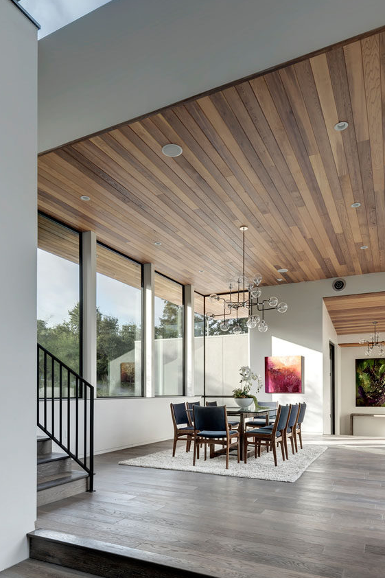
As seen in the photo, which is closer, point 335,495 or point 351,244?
point 335,495

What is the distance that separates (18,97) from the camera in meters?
3.55

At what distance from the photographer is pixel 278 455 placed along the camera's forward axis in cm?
708

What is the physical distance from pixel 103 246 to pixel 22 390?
4818mm

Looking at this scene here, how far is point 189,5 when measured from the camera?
401cm

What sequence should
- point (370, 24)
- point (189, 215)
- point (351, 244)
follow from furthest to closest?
point (351, 244) → point (189, 215) → point (370, 24)

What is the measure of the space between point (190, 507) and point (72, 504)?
3.36 feet

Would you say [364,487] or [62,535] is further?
[364,487]

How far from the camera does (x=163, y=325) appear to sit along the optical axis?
32.4 ft

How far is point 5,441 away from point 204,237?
4.79 meters

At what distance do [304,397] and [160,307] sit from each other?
362 cm

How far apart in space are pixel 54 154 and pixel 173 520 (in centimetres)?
352

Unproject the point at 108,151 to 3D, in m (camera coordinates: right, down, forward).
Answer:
(-0.84, -1.37, 4.74)

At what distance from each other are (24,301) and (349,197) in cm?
416

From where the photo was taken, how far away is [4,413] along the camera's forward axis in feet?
10.7

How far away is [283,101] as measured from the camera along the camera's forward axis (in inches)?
156

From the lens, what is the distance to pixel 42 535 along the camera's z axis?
3342 mm

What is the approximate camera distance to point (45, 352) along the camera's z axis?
16.7 feet

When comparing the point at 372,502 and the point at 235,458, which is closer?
the point at 372,502

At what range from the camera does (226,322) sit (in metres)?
6.79

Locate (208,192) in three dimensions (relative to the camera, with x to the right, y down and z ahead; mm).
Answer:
(199, -1158, 5701)

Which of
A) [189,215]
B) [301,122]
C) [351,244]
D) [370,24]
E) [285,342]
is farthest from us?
[285,342]

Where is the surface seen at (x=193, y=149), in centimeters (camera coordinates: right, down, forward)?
(1, -138, 472)
